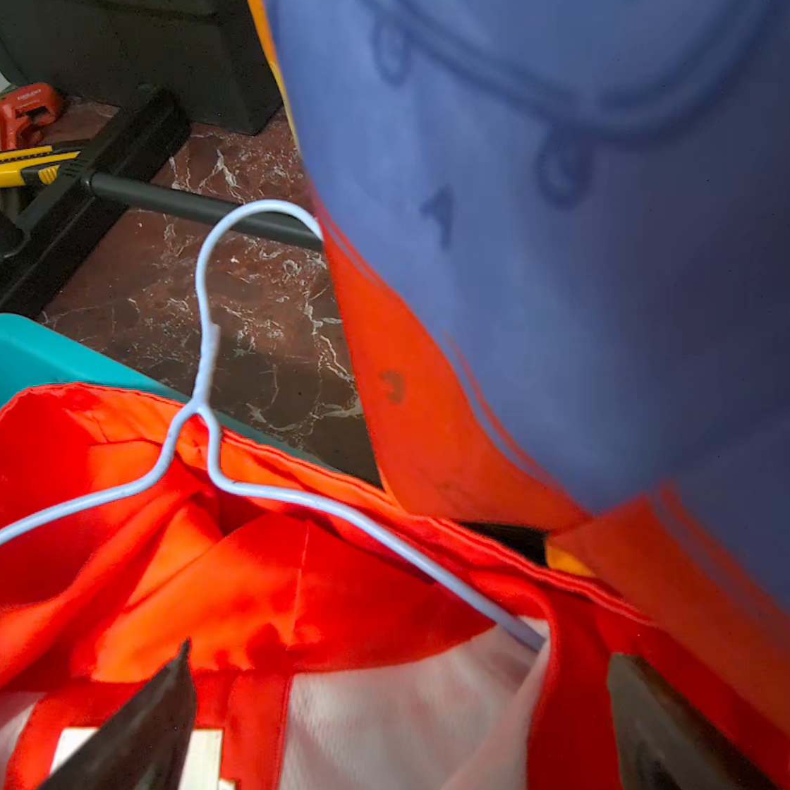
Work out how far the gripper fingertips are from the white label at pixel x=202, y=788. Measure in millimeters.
69
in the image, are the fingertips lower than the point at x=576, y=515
yes
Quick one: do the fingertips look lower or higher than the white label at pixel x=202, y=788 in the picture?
higher
